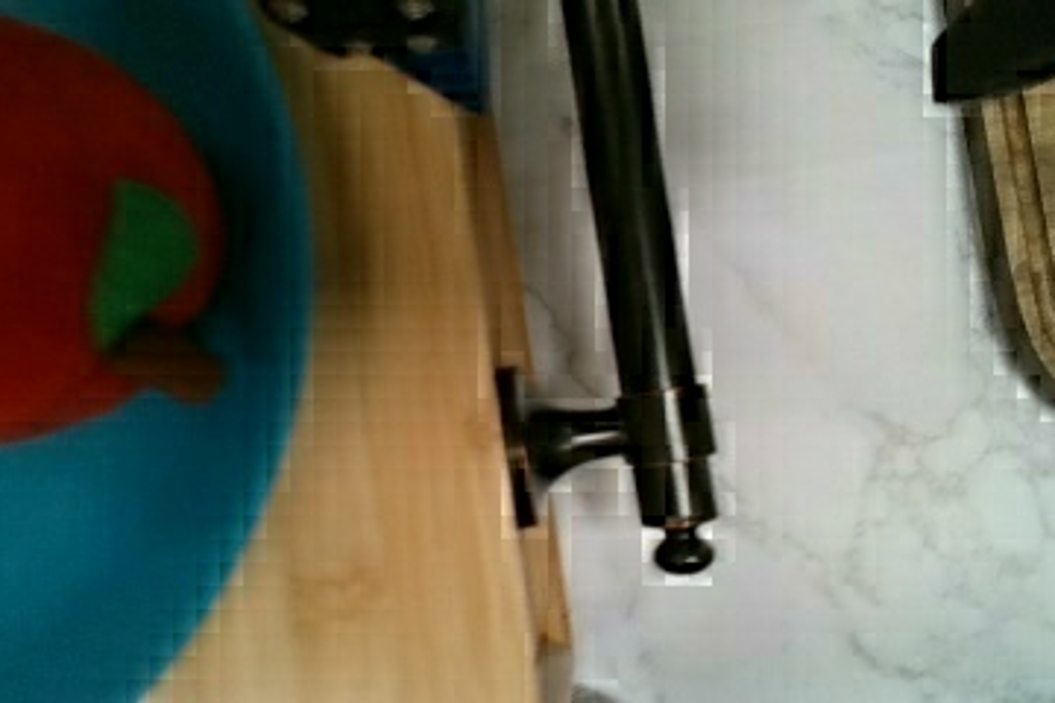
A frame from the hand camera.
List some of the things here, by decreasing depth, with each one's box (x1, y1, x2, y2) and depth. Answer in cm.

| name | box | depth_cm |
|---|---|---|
| black metal handle | [563, 0, 718, 571] | 24.0 |
| wooden cutting board | [152, 29, 571, 703] | 20.5 |

